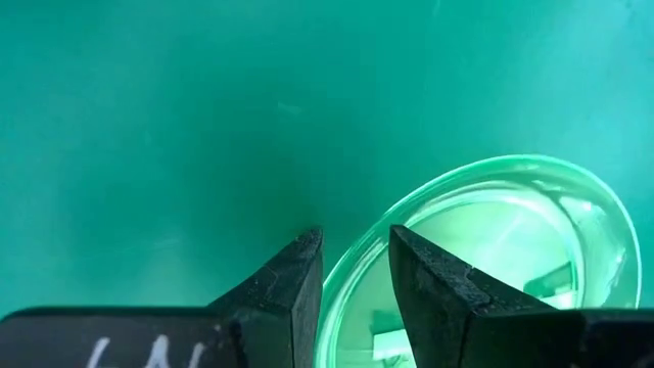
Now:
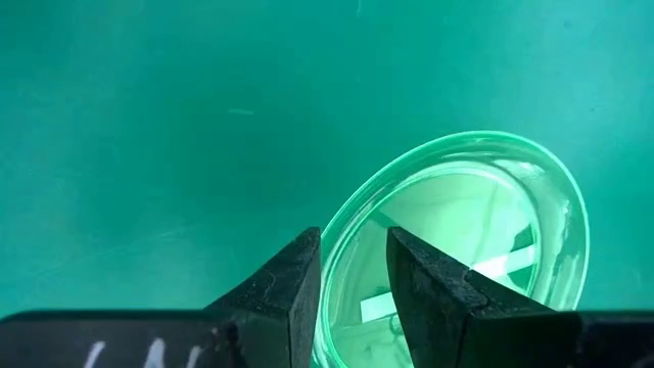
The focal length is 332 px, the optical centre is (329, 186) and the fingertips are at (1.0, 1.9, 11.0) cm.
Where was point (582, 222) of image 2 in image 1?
[636, 274]
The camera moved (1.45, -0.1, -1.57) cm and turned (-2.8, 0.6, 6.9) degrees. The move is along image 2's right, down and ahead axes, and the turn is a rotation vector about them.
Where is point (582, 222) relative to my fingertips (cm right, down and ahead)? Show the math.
Match in image 1: (636, 274)
Lens distortion: small
Corrected for the turn = (636, 274) rotated by (2.8, -0.6, -6.9) degrees = (634, 220)
Disparity in x = 634 - 582 = 52 px
Pixels from centre = 634 - 329 = 305 px
Depth = (focal length * move right - pixels from centre * move ahead) / disparity = (332 * 1.45 - 305 * (-1.57)) / 52 = (481.4 - (-478.85)) / 52 = 960.25 / 52 = 18.5 cm
Right of the camera ≈ 14.3 cm
Down from the camera ≈ 2.0 cm
Offset = (right, down, depth) - fingertips = (14.3, 2.0, 18.5) - (1.0, 1.9, 11.0) = (13.3, 0.1, 7.5) cm
Between the fingers? no
